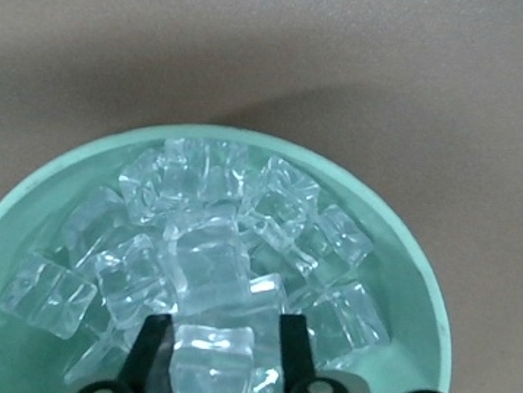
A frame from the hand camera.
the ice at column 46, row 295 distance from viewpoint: 168 mm
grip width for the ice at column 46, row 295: 24 mm
